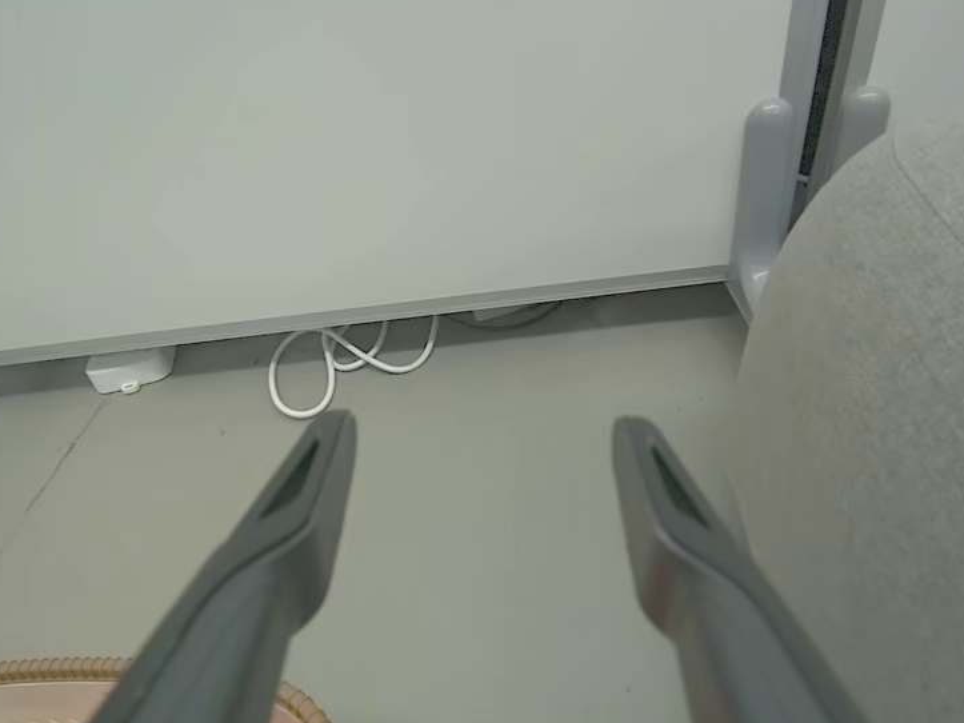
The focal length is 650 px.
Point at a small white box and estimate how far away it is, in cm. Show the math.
Location: (128, 368)
Endpoints: (89, 377), (171, 367)
Apparent size = sqrt((171 - 89)^2 + (377 - 367)^2) = 83 px
True size ≈ 9.5 cm
Depth = focal length * true size / apparent size = 650 * 9.5 / 83 = 74.4 cm
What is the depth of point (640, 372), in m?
0.680
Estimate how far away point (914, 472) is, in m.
0.208
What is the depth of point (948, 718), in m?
0.181
